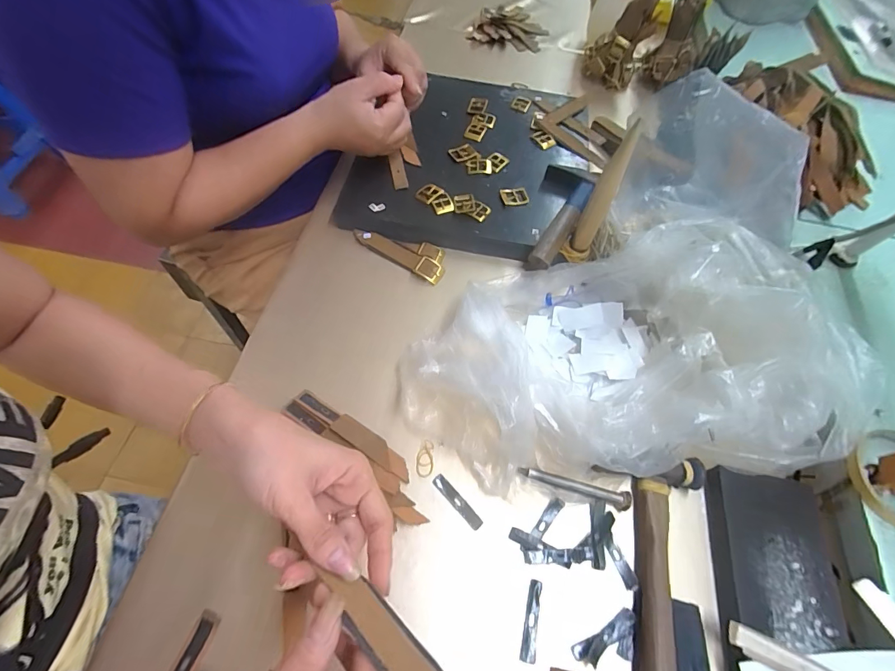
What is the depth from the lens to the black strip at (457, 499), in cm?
34.8
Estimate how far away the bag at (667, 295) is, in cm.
36.7
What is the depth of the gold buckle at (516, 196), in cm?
49.4
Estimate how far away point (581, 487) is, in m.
0.350
